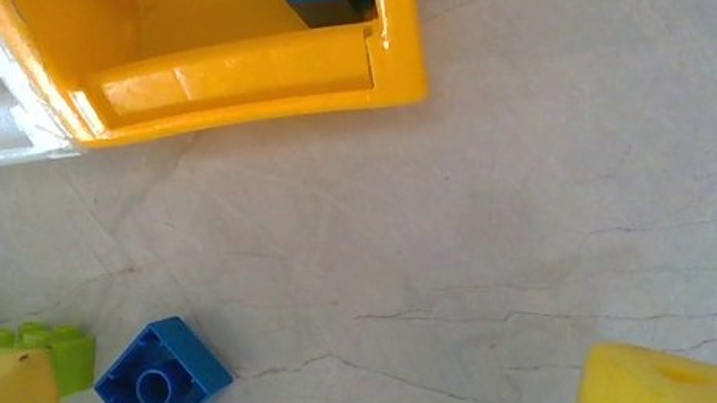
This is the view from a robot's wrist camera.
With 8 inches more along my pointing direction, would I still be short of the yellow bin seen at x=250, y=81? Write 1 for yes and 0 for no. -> 0
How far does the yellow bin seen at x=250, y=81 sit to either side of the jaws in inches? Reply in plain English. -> 0.7 inches left.
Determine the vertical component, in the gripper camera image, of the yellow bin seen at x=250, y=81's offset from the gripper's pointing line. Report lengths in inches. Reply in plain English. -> Nudge it 0.2 inches up.
